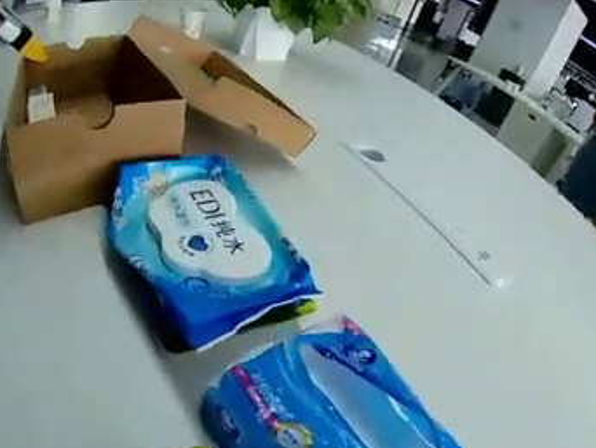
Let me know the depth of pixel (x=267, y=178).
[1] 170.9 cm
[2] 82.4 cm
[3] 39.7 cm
3
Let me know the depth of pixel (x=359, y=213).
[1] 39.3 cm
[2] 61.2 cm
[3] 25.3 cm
1
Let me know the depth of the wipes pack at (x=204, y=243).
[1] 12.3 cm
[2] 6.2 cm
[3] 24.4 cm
3
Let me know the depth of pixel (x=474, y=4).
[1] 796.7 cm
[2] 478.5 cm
2
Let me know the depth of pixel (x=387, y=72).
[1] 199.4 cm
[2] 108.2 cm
2
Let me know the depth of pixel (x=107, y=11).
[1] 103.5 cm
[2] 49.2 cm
1
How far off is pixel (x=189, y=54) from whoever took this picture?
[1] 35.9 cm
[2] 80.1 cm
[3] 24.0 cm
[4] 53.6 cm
4
